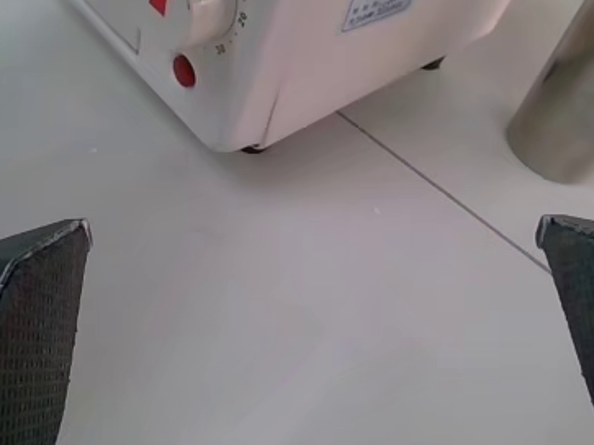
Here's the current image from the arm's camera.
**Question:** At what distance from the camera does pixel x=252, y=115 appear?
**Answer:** about 23.8 centimeters

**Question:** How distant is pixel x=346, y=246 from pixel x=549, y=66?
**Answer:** about 14.0 centimeters

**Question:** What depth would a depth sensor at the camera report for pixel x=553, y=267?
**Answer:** about 10.5 centimeters

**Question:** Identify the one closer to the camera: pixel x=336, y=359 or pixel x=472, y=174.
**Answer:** pixel x=336, y=359

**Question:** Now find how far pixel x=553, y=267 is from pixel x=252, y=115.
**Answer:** about 15.2 centimeters

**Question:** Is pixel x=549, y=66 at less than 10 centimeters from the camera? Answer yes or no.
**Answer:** no

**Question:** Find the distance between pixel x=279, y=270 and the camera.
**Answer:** about 25.5 centimeters

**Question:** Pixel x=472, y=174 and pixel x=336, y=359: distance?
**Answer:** about 13.9 centimeters

